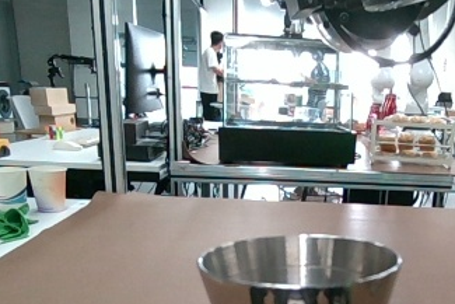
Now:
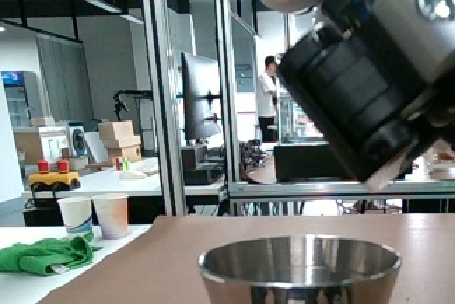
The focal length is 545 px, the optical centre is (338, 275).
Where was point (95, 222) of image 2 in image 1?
[30, 194]
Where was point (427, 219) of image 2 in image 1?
[367, 210]
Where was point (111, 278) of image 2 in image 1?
[49, 253]
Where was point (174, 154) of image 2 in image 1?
[116, 130]
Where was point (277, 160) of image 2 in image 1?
[221, 141]
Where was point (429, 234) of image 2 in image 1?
[368, 225]
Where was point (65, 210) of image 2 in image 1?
out of view
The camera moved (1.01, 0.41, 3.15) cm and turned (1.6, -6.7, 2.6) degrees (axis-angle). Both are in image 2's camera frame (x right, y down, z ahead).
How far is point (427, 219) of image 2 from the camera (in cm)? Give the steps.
Match in image 1: (367, 210)
Lens distortion: small
Corrected for the turn = (367, 210) rotated by (-1.6, 6.7, -2.6) degrees = (429, 222)
Shift in y = 222 - 219 = 3 px, too small to triangulate
Estimated depth ≈ 122.9 cm
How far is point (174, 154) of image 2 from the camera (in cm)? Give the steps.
Match in image 1: (116, 130)
Lens distortion: small
Corrected for the turn = (116, 130) rotated by (-1.6, 6.7, -2.6) degrees = (183, 160)
Shift in x = 183 - 174 = 9 px, too small to triangulate
Estimated depth ≈ 122.9 cm
